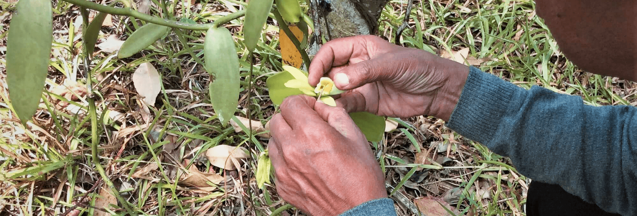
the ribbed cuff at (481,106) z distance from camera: 808 mm.
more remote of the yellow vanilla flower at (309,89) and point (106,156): Point (106,156).
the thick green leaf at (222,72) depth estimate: 658 mm.
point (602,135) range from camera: 768 mm.
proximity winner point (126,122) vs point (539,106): Point (539,106).
